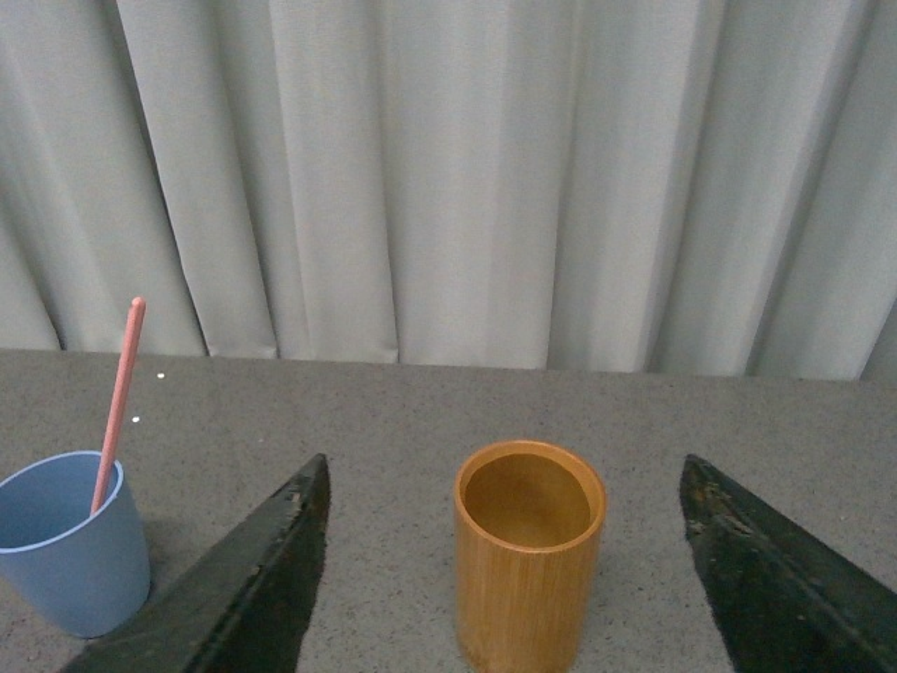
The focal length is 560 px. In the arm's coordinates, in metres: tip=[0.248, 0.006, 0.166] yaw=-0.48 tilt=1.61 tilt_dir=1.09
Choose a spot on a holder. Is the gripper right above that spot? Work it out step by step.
Holder: at (531, 553)
Spot straight below the gripper: below the image
Gap right in the image ≈ 0.030 m
Gap up in the image ≈ 0.127 m
Image right, in the arm's axes = (cos(yaw), sin(yaw)) = (cos(-0.48), sin(-0.48)) = (0.887, -0.462)
Image up, in the arm's axes = (-sin(yaw), cos(yaw)) = (0.462, 0.887)
Move = gap right × image right + gap up × image up = 0.030 × (0.887, -0.462) + 0.127 × (0.462, 0.887) = (0.085, 0.099) m
New position = tip + move = (0.248, 0.006) + (0.085, 0.099) = (0.333, 0.105) m
Length of the move = √(0.085² + 0.099²) = 0.130 m
Lined up (within 0.02 m)? 0.130 ≥ 0.02, so no
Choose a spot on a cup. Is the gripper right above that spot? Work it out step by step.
Cup: at (69, 540)
Spot straight below the gripper: below the image
Gap right in the image ≈ -0.230 m
Gap up in the image ≈ 0.147 m
Image right, in the arm's axes = (cos(yaw), sin(yaw)) = (cos(-0.48), sin(-0.48)) = (0.887, -0.462)
Image up, in the arm's axes = (-sin(yaw), cos(yaw)) = (0.462, 0.887)
Move = gap right × image right + gap up × image up = -0.230 × (0.887, -0.462) + 0.147 × (0.462, 0.887) = (-0.136, 0.237) m
New position = tip + move = (0.248, 0.006) + (-0.136, 0.237) = (0.112, 0.243) m
Length of the move = √((-0.136)² + 0.237²) = 0.273 m
Lined up (within 0.02 m)? 0.273 ≥ 0.02, so no
